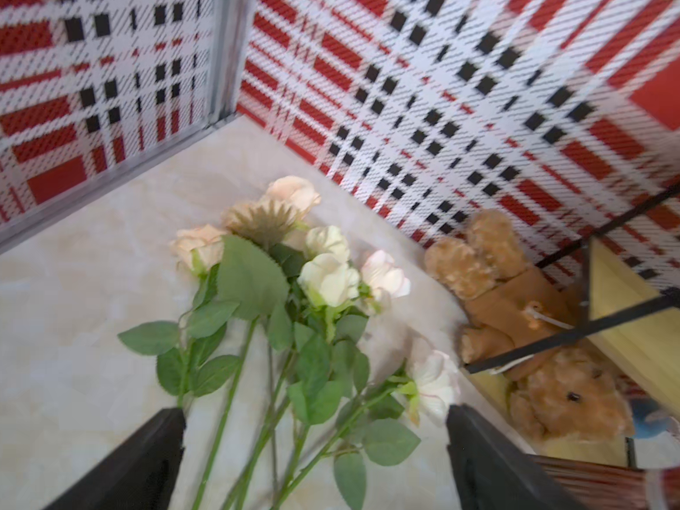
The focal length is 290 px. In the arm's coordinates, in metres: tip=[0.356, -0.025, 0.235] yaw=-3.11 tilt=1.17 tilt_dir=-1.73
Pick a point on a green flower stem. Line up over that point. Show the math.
Green flower stem: pixel (200, 491)
Spot straight below the gripper: (212, 470)
Gap right in the picture ≈ -0.007 m
Gap up in the picture ≈ -0.013 m
Picture right, in the arm's axes = (cos(yaw), sin(yaw)) = (cos(-3.11), sin(-3.11)) = (-1.000, -0.032)
Picture up, in the arm's axes = (-sin(yaw), cos(yaw)) = (0.032, -1.000)
Move = gap right * picture right + gap up * picture up = -0.007 * (-1.000, -0.032) + (-0.013) * (0.032, -1.000) = (0.007, 0.013) m
New position = tip + move = (0.356, -0.025) + (0.007, 0.013) = (0.363, -0.012) m
Length of the move = sqrt(0.007^2 + 0.013^2) = 0.015 m
Lined up to begin with (within 0.02 m)? 0.015 < 0.02, so yes
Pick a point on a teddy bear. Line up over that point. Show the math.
Teddy bear: pixel (567, 401)
Spot straight below the gripper: (212, 470)
Gap right in the picture ≈ 0.394 m
Gap up in the picture ≈ 0.069 m
Picture right, in the arm's axes = (cos(yaw), sin(yaw)) = (cos(-3.11), sin(-3.11)) = (-1.000, -0.032)
Picture up, in the arm's axes = (-sin(yaw), cos(yaw)) = (0.032, -1.000)
Move = gap right * picture right + gap up * picture up = 0.394 * (-1.000, -0.032) + 0.069 * (0.032, -1.000) = (-0.392, -0.082) m
New position = tip + move = (0.356, -0.025) + (-0.392, -0.082) = (-0.036, -0.107) m
Length of the move = sqrt((-0.392)^2 + (-0.082)^2) = 0.400 m
Lined up to begin with (within 0.02 m)? 0.400 >= 0.02, so no
